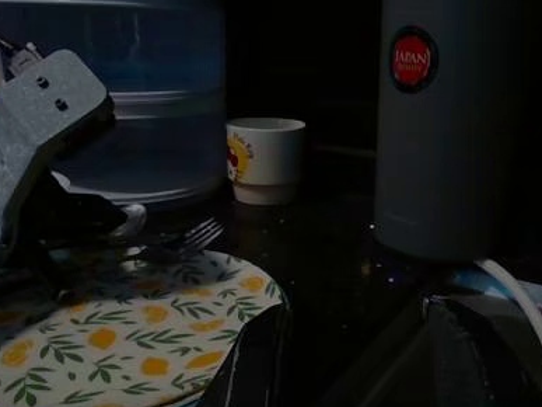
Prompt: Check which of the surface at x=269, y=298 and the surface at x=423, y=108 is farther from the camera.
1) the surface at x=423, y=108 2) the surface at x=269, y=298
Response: 1) the surface at x=423, y=108

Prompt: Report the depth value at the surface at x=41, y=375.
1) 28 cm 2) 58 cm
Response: 1) 28 cm

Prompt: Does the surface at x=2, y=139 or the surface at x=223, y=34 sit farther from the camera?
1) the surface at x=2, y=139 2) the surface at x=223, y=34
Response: 2) the surface at x=223, y=34

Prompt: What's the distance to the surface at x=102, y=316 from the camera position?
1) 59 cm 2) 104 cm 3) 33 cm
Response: 3) 33 cm

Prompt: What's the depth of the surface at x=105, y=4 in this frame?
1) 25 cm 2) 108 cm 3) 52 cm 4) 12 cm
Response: 3) 52 cm

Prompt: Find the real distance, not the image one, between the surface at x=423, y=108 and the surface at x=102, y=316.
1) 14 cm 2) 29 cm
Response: 2) 29 cm

